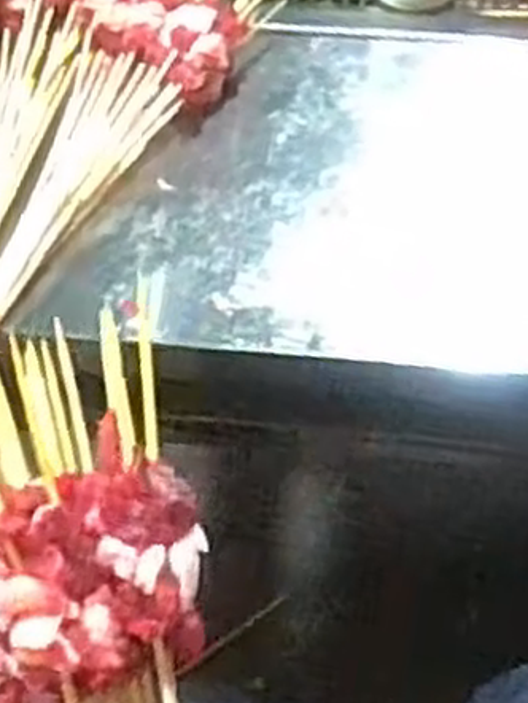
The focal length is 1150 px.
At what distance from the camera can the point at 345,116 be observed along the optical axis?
669 millimetres

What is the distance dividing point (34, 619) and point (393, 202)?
390 millimetres

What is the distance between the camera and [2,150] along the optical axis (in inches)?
25.55

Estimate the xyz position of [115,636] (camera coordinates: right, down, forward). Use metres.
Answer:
(-0.038, 0.074, 0.312)

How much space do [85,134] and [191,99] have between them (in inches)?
2.48

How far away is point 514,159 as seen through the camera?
25.63 inches

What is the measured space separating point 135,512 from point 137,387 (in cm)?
29.9

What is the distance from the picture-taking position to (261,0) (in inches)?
25.97

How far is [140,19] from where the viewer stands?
65.1 cm

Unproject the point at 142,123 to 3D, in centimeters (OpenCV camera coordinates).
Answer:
(-6.9, -13.0, 65.4)

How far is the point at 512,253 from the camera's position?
2.022 ft

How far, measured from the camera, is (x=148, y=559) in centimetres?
30.2

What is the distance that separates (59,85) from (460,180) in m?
0.235

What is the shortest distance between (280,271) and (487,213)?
4.79 inches

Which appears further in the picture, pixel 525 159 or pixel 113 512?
pixel 525 159

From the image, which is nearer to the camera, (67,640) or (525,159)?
(67,640)

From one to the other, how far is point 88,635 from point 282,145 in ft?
1.329

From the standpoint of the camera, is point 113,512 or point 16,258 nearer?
point 113,512

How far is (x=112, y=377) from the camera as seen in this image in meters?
0.600

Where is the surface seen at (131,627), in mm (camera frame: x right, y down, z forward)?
(-34, 72, 311)

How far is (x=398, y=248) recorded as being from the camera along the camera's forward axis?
24.40 inches
